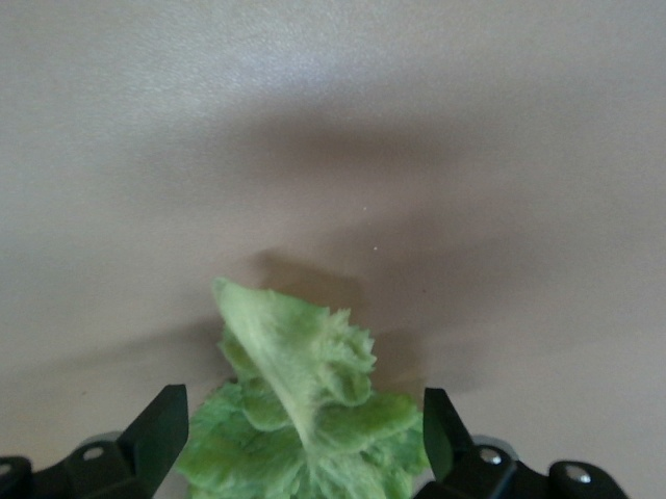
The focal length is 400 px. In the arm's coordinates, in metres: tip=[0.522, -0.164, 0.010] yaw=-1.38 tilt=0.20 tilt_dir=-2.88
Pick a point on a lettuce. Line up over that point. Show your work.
Lettuce: pixel (302, 416)
Spot straight below the gripper: (309, 397)
Gap right in the picture: about -0.003 m
Gap up in the picture: about -0.004 m
Picture right, in the arm's axes = (cos(yaw), sin(yaw)) = (cos(-1.38), sin(-1.38)) = (0.190, -0.982)
Picture up, in the arm's axes = (-sin(yaw), cos(yaw)) = (0.982, 0.190)
Move = gap right * picture right + gap up * picture up = -0.003 * (0.190, -0.982) + (-0.004) * (0.982, 0.190) = (-0.004, 0.002) m
Target = tip + move = (0.522, -0.164) + (-0.004, 0.002) = (0.518, -0.162) m
Distance to move = sqrt((-0.004)^2 + 0.002^2) = 0.004 m
Lined up already (within 0.02 m)? 0.004 < 0.02, so yes
